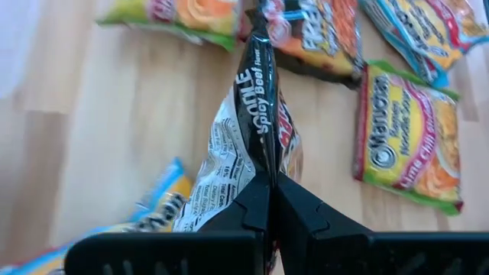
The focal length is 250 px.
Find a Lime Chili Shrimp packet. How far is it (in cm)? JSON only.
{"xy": [202, 20], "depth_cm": 20.1}
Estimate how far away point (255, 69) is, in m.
0.113
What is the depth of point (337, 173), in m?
0.242
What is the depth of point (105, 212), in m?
0.188
